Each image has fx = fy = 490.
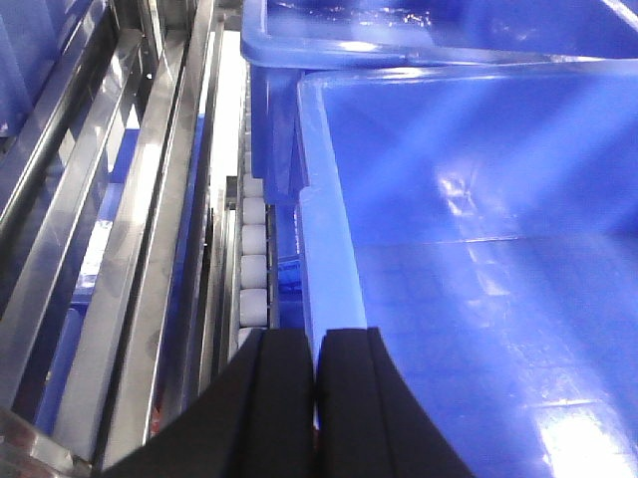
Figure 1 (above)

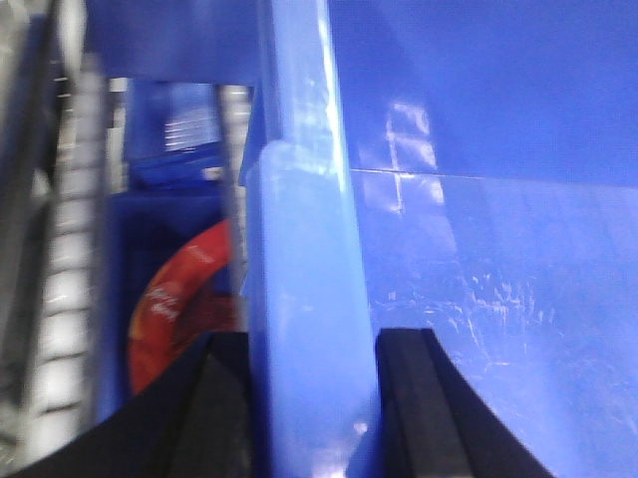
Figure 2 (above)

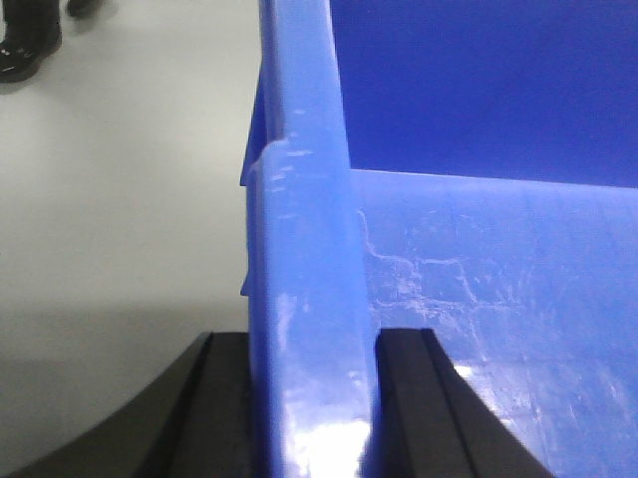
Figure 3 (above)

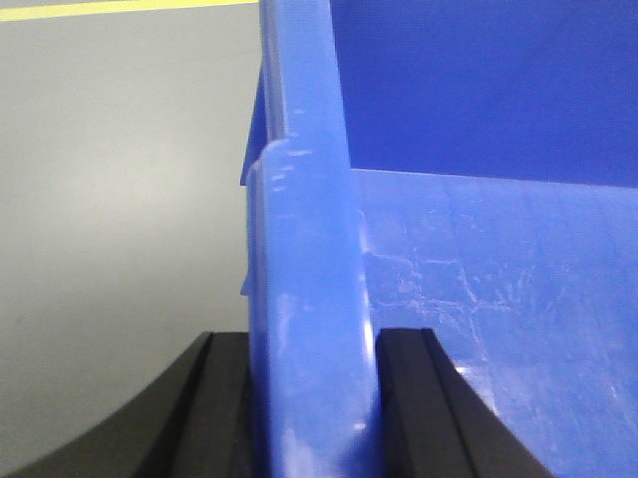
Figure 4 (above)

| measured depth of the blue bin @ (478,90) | 0.253 m |
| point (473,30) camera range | 0.226 m |
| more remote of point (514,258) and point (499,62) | point (514,258) |
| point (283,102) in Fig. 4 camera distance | 0.109 m |
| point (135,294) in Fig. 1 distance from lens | 0.404 m |
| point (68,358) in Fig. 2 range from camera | 0.352 m |
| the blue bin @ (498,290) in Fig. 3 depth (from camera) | 0.309 m |
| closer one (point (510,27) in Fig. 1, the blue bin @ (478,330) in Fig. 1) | the blue bin @ (478,330) in Fig. 1 |
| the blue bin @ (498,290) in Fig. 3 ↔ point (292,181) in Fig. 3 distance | 0.236 m |
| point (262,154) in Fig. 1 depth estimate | 0.427 m |
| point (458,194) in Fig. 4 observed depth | 0.336 m |
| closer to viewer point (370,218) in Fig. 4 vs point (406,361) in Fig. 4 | point (406,361) in Fig. 4 |
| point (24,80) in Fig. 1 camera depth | 0.541 m |
